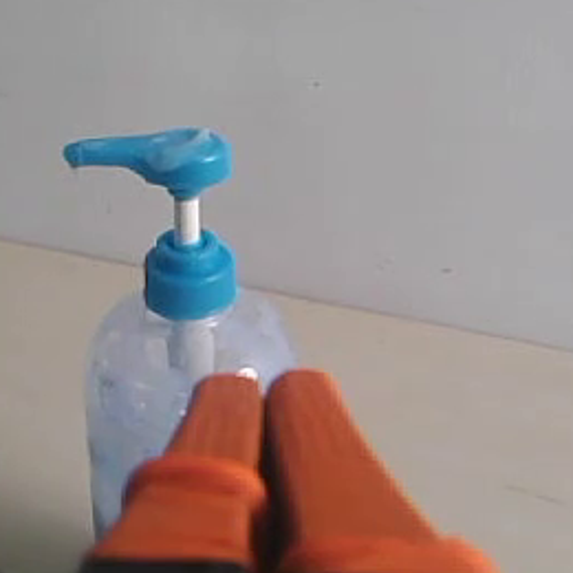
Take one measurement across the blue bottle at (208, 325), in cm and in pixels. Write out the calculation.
Actual size ≈ 7.6 cm
Endpoints: (94, 335), (281, 320)
Size in pixels = sqrt((281 - 94)^2 + (335 - 320)^2) = 188 px
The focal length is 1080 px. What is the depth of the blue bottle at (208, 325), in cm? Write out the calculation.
Depth = focal length * actual size / size in pixels = 1080 * 7.6 / 188 = 43.7 cm
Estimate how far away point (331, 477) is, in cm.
9.2
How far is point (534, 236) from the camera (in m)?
0.694
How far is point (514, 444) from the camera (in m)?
0.643
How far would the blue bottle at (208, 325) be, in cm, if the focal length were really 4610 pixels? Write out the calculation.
Depth = focal length * actual size / size in pixels = 4610 * 7.6 / 188 = 186.4 cm
